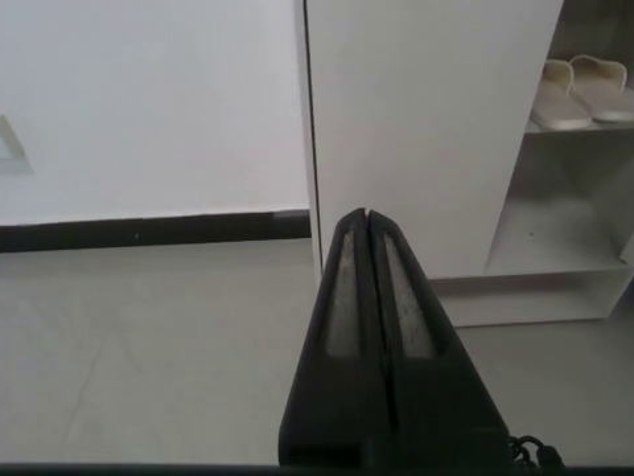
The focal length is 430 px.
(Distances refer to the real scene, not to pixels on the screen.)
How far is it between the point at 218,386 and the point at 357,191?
0.362 meters

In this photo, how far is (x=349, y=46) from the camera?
1.261 feet

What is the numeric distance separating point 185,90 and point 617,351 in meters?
0.775

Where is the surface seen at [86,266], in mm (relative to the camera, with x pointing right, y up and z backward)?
(-434, -54, -834)

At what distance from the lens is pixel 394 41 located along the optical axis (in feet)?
1.259

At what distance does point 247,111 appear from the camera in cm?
70.0

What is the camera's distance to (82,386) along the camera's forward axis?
25.76 inches

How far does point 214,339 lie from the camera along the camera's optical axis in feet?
2.300

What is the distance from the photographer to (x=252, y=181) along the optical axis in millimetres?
787

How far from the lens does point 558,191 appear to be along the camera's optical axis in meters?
0.733

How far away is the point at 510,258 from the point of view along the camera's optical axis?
62.9 centimetres

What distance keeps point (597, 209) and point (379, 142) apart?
457mm

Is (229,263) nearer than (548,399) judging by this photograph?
No

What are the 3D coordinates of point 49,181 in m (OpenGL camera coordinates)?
(-0.469, 0.099, -0.779)

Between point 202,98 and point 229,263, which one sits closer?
point 202,98

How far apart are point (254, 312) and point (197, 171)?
0.870ft

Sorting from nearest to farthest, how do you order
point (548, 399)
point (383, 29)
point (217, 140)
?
1. point (383, 29)
2. point (548, 399)
3. point (217, 140)

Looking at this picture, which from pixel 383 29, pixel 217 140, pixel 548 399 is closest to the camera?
pixel 383 29

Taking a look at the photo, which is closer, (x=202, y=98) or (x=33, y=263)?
(x=202, y=98)

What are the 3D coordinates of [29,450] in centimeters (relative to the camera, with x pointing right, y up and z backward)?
(-38.3, -28.3, -58.9)

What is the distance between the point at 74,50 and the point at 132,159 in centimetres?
18.0

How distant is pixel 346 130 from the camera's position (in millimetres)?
438

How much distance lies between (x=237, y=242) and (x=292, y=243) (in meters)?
0.109
